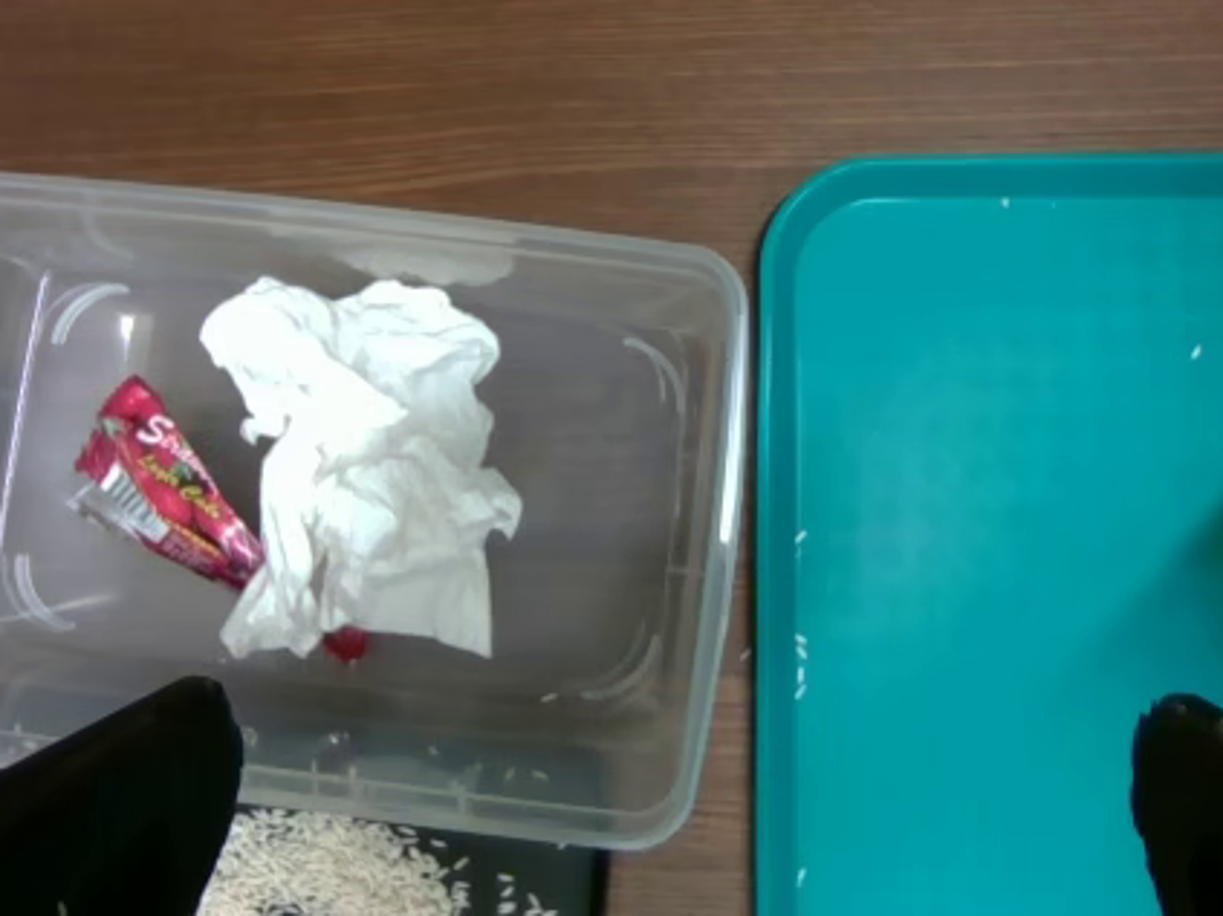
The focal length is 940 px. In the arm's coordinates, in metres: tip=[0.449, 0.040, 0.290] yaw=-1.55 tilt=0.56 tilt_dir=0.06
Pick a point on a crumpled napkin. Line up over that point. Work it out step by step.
Crumpled napkin: pixel (354, 466)
Where the gripper would land: (704, 573)
Error right in the image: about -0.122 m
Error up in the image: about 0.033 m
Image right, in the arm's axes = (cos(yaw), sin(yaw)) = (cos(-1.55), sin(-1.55)) = (0.021, -1.000)
Image up, in the arm's axes = (-sin(yaw), cos(yaw)) = (1.000, 0.021)
Move = error right * image right + error up * image up = -0.122 * (0.021, -1.000) + 0.033 * (1.000, 0.021) = (0.030, 0.123) m
New position = tip + move = (0.449, 0.040) + (0.030, 0.123) = (0.479, 0.163) m
Distance to move = sqrt(0.030^2 + 0.123^2) = 0.127 m
Lined up already (within 0.02 m)? 0.127 >= 0.02, so no
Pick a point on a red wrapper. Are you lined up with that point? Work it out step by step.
Red wrapper: pixel (169, 481)
Where the gripper would land: (704, 573)
Error right in the image: about -0.202 m
Error up in the image: about 0.026 m
Image right, in the arm's axes = (cos(yaw), sin(yaw)) = (cos(-1.55), sin(-1.55)) = (0.021, -1.000)
Image up, in the arm's axes = (-sin(yaw), cos(yaw)) = (1.000, 0.021)
Move = error right * image right + error up * image up = -0.202 * (0.021, -1.000) + 0.026 * (1.000, 0.021) = (0.022, 0.203) m
New position = tip + move = (0.449, 0.040) + (0.022, 0.203) = (0.471, 0.243) m
Distance to move = sqrt(0.022^2 + 0.203^2) = 0.204 m
Lined up (within 0.02 m)? 0.204 >= 0.02, so no
